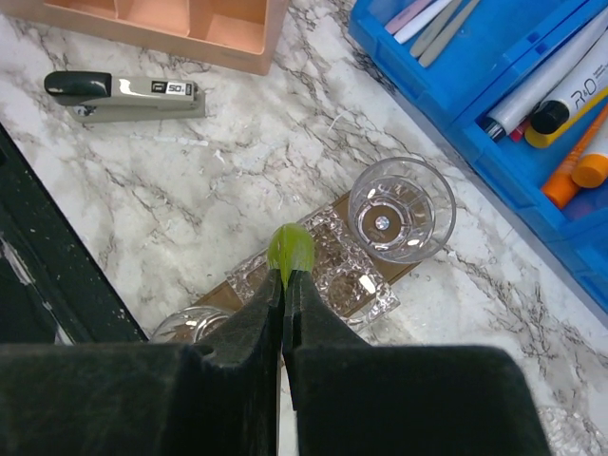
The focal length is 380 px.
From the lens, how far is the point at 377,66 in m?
0.425

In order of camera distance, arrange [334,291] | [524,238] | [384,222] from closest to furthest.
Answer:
[334,291]
[384,222]
[524,238]

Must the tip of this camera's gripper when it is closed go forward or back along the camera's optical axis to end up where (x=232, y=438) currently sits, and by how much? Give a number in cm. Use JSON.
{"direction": "back", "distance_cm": 10.1}

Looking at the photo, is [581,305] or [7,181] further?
[7,181]

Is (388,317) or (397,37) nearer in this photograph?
(388,317)

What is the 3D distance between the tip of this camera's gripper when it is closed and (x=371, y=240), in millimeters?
231

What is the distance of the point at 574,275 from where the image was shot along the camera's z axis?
37.2 cm

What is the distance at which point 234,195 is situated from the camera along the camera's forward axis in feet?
1.339

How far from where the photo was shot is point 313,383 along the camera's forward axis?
0.033 meters

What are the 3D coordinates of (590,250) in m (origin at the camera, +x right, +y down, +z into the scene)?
(0.259, 0.019, 0.337)

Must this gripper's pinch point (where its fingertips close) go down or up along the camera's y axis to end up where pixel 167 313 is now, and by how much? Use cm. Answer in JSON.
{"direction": "down", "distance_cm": 6.9}

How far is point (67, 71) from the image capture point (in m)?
0.366

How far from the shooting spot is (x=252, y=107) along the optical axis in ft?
1.381

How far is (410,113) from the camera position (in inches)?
16.44

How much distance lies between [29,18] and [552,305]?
669 mm

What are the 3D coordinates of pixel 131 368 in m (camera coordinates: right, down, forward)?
(-0.015, 0.012, 0.033)

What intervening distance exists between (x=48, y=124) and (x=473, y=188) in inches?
18.98

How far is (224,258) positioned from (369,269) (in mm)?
174

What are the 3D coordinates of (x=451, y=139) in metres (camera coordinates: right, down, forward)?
(0.151, -0.093, 0.384)

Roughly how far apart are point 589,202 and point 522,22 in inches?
9.02

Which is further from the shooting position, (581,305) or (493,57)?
(493,57)

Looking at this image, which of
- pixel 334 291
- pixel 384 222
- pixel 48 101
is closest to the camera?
pixel 334 291

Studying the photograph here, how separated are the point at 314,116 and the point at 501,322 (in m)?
0.298

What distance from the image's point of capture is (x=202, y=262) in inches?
15.72

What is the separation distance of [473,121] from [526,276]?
17.6cm

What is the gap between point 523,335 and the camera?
15.18 inches

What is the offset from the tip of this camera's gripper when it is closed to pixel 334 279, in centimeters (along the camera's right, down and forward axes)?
(2.9, 2.0, 14.0)
